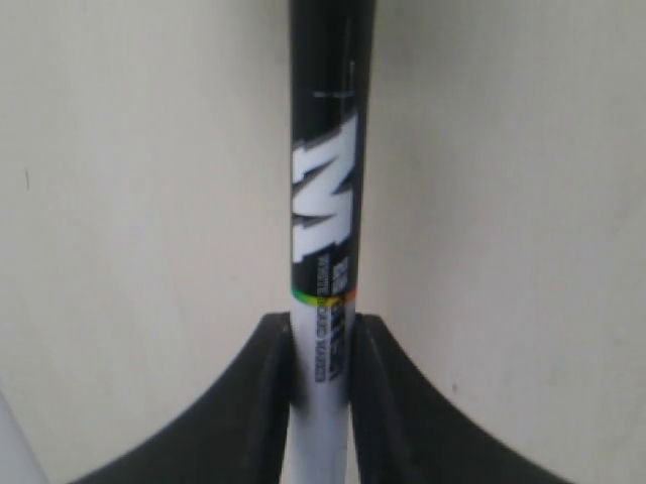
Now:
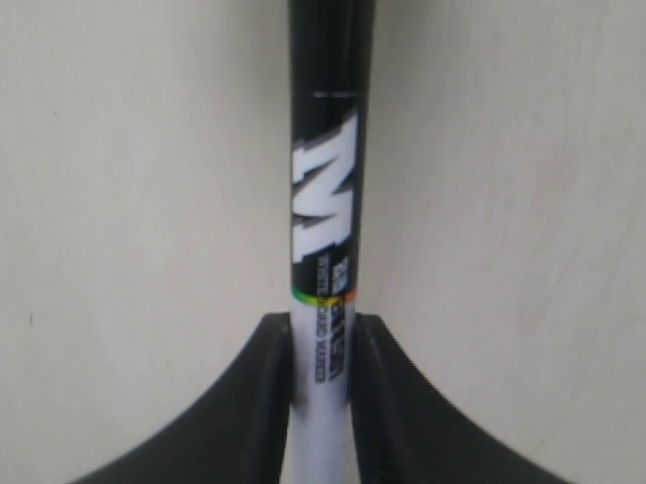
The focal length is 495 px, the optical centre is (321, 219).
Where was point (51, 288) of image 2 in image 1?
[38, 154]
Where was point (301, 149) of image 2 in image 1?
moved
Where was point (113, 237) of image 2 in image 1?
[84, 60]
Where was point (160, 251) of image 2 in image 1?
[134, 60]
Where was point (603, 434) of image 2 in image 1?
out of view
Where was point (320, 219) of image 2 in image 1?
moved
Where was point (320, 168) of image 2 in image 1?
moved
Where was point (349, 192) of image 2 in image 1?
moved
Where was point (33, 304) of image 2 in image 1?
[24, 181]
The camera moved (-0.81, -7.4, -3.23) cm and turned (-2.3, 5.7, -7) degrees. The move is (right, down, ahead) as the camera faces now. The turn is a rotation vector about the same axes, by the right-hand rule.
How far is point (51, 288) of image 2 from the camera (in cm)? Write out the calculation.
Match in image 1: (38, 154)
Lens distortion: small
With the camera's turn undone = (38, 154) rotated by (2.3, -5.7, 7) degrees = (-22, 89)
Parallax in y = 89 - 288 = -199 px
Pixels from centre = 89 - 219 = -130 px
Depth = (focal length * move down - pixels from centre * move ahead) / parallax = (495 * (-7.4) - (-130) * (-3.23)) / (-199) = (-3663 - 419.9) / (-199) = -4082.9 / (-199) = 20.5 cm
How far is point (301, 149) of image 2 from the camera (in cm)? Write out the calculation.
Match in image 1: it moved, so can't triangulate
Depth by eye ~ 8.3 cm
